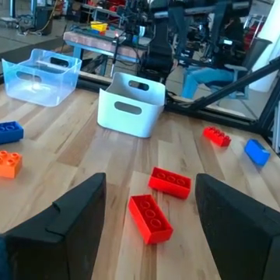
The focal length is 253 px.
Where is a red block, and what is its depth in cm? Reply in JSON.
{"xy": [150, 218], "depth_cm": 31.2}
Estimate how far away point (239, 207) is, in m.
0.074
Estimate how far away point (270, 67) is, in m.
0.657
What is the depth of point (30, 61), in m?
0.677
